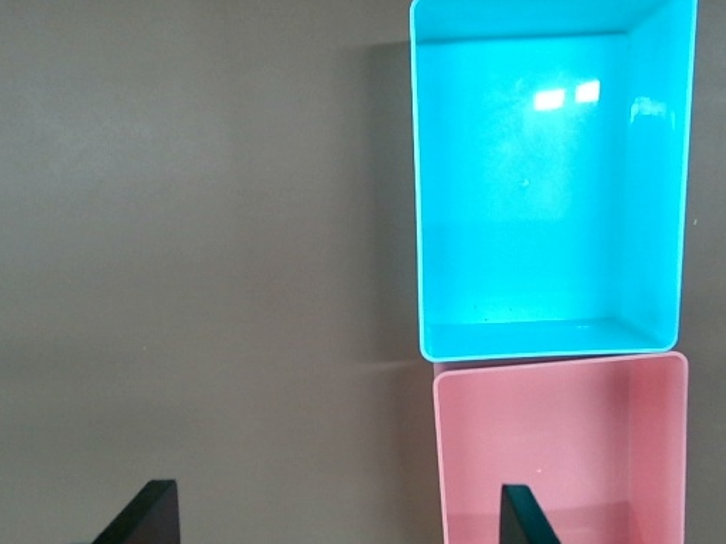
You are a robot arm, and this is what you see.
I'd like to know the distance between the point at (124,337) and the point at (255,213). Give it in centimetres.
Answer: It comes to 20.6 centimetres.
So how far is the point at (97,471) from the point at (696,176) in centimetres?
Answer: They're about 74.9 centimetres apart.
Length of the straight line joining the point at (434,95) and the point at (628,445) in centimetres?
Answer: It comes to 44.9 centimetres.
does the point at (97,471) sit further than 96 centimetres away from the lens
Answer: No.
